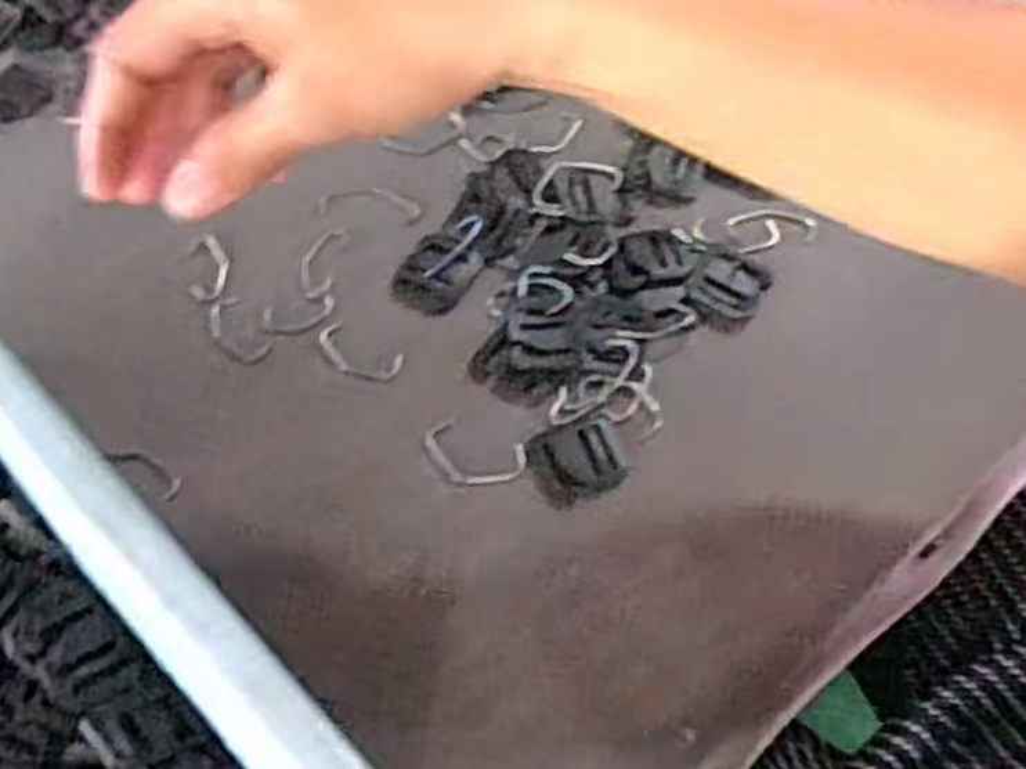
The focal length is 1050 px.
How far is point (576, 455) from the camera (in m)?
0.407
